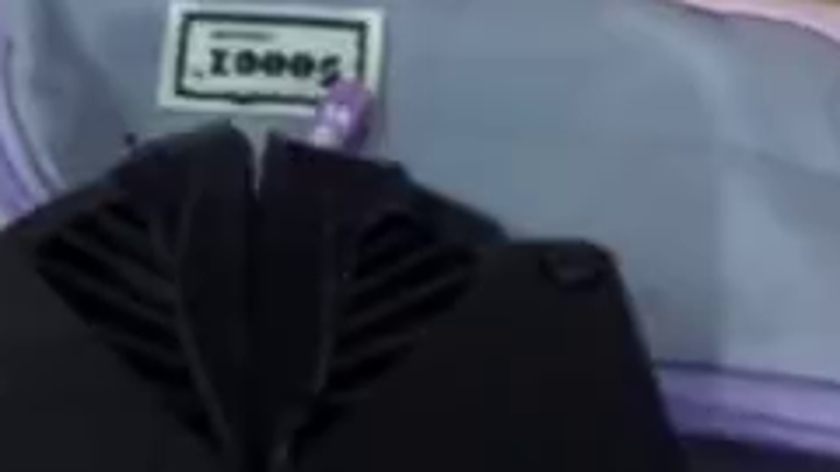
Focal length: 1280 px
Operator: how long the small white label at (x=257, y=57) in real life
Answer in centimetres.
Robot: 3.9 cm
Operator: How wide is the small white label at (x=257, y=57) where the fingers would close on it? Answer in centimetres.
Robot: 1.9 cm
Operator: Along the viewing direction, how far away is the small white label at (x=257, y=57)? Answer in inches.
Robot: 9.1 in
